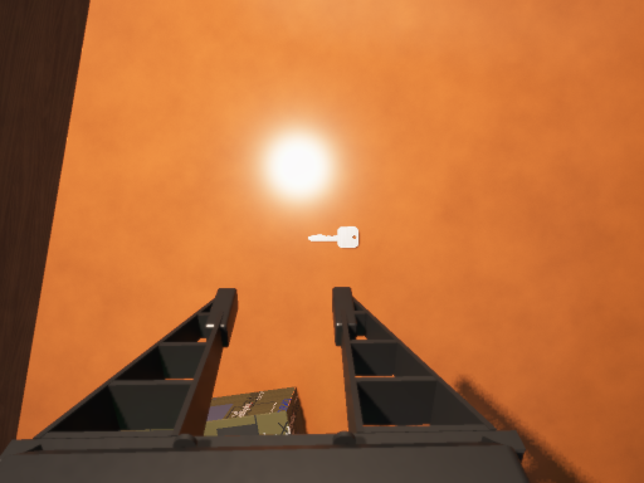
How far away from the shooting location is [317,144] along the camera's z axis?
435 millimetres

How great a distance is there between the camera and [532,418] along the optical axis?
42.7 cm

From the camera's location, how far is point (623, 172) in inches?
16.17

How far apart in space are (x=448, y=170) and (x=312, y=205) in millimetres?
138

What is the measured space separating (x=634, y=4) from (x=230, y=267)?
0.46 m

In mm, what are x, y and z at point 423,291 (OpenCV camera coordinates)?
(100, 49, 431)

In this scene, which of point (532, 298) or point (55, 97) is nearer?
point (532, 298)

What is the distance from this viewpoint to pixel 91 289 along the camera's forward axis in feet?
1.51

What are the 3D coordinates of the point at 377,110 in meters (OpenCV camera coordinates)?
(0.055, -0.130, 0.428)

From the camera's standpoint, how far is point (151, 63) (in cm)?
44.7

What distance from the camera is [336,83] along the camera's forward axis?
0.43m

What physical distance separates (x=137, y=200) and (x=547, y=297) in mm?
424

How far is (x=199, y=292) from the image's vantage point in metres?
0.45

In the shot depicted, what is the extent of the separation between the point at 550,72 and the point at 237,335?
401mm

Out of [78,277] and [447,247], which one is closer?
[447,247]

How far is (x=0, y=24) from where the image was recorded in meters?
1.33

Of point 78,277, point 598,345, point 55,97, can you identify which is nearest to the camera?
point 598,345
